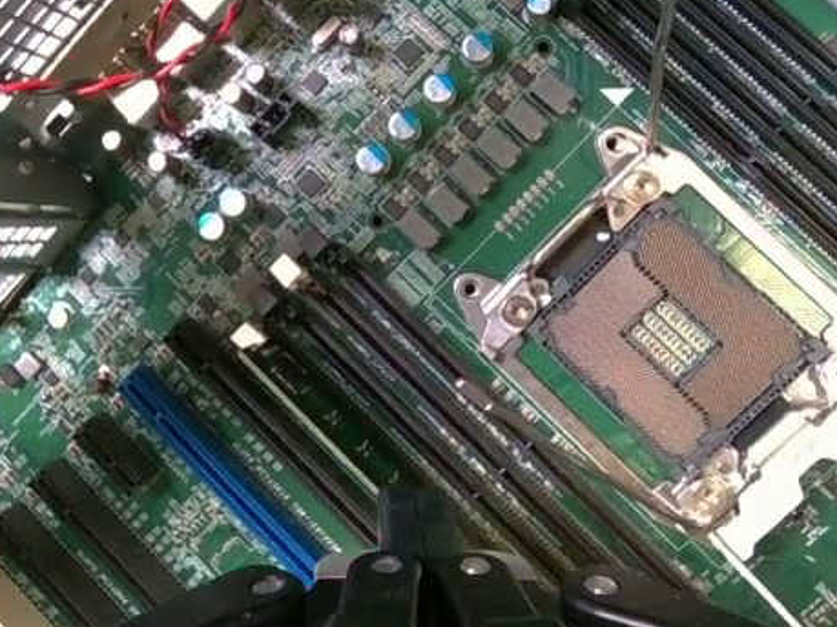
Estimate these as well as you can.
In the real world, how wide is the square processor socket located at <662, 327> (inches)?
Close to 2.3 in.
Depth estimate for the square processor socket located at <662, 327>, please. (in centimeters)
It's roughly 19.4 cm from the lens.
